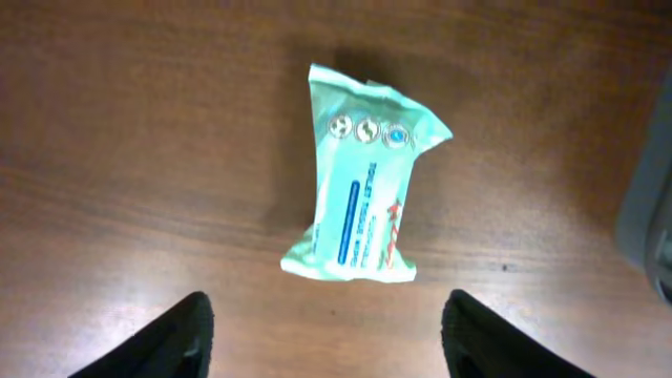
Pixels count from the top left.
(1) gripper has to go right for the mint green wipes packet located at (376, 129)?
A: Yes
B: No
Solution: A
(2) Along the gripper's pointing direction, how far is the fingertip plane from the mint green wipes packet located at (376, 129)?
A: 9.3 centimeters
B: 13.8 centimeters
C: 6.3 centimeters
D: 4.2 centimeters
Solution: A
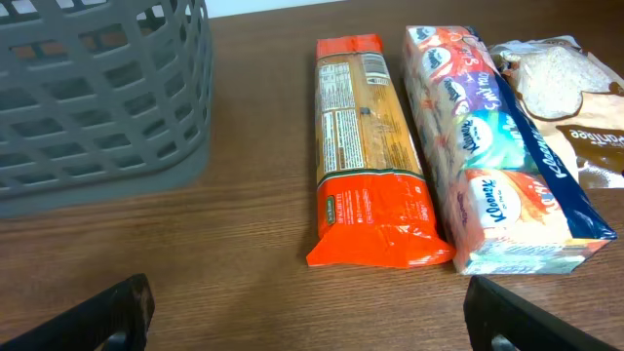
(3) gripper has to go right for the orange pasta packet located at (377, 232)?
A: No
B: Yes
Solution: B
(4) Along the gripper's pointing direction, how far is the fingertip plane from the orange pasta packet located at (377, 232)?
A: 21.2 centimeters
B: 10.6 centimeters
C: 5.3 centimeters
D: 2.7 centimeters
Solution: B
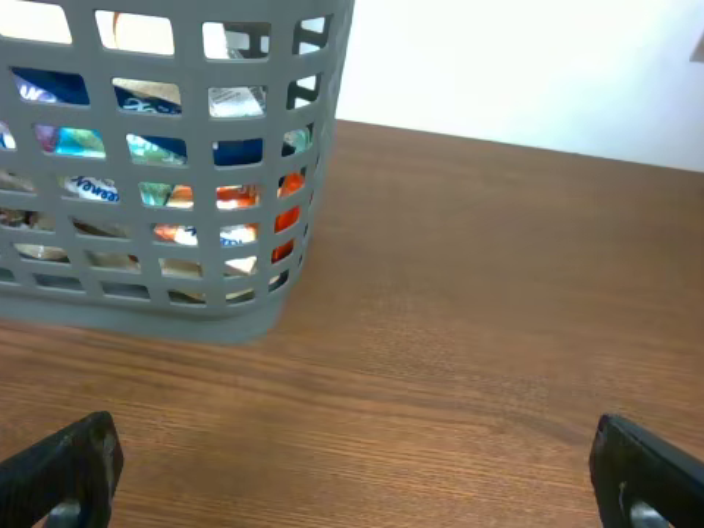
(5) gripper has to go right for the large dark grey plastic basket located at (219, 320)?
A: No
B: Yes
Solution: A
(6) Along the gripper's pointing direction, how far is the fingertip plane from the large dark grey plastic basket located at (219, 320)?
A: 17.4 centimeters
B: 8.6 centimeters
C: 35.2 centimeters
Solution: A
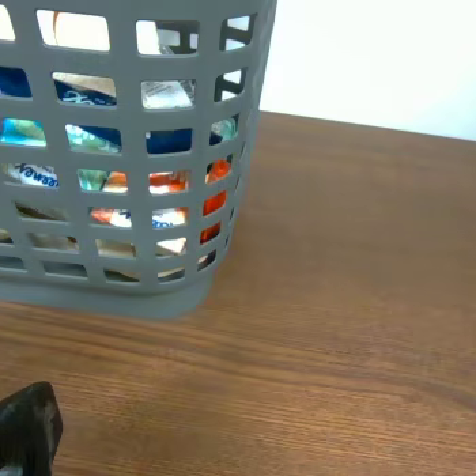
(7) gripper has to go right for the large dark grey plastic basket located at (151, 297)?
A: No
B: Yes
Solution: A
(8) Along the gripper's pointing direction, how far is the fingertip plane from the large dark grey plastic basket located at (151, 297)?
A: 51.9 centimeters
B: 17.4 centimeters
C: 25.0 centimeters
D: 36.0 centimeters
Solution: B
